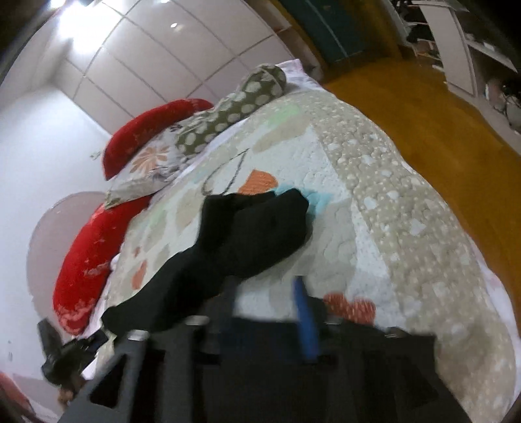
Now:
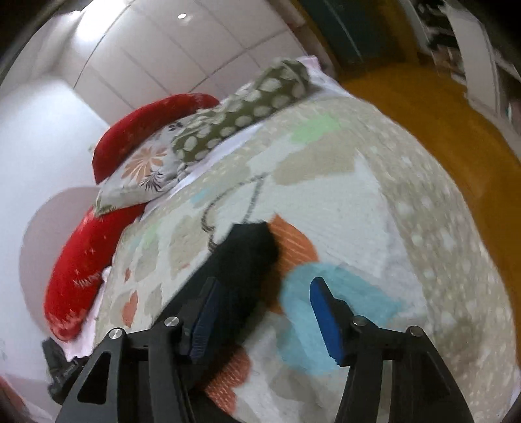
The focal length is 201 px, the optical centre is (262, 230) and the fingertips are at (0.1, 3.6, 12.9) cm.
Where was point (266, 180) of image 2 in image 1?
[248, 152]
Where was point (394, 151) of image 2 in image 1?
[336, 119]
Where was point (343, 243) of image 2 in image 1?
[293, 172]
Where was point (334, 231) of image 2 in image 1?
[289, 167]
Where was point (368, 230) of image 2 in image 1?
[308, 162]
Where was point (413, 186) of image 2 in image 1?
[343, 135]
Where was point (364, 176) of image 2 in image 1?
[310, 135]
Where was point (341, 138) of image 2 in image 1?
[301, 117]
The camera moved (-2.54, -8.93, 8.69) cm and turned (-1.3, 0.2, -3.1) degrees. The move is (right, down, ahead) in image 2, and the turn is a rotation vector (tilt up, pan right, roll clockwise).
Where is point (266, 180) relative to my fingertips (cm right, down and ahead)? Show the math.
In image 1: (248, 152)
Lens distortion: too large to triangulate
Depth ≈ 27.7 cm
Right of the camera = (x - centre x) × depth / focal length = (266 - 262) × 27.7 / 201 = 0.6 cm
Down from the camera = (y - centre y) × depth / focal length = (180 - 230) × 27.7 / 201 = -6.9 cm
Offset = (right, down, depth) - fingertips = (0.6, -6.9, 27.7) - (0.1, 3.6, 12.9) = (0.5, -10.5, 14.8) cm
Between the fingers? no
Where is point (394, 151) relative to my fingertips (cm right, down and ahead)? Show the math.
In image 1: (336, 119)
Lens distortion: too large to triangulate
Depth ≈ 19.0 cm
Right of the camera ≈ 16.0 cm
Down from the camera ≈ -9.5 cm
Offset = (right, down, depth) - fingertips = (16.0, -9.5, 19.0) - (0.1, 3.6, 12.9) = (15.9, -13.1, 6.1) cm
Between the fingers? no
